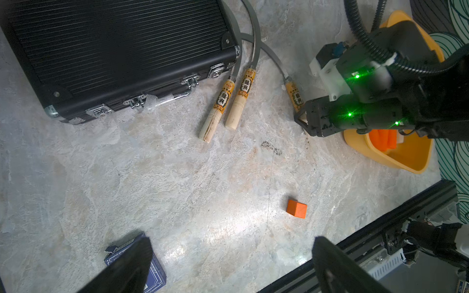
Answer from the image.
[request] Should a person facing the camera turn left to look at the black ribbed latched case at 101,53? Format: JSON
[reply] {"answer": "no"}
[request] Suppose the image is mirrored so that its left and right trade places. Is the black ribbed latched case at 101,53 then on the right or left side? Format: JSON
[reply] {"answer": "right"}
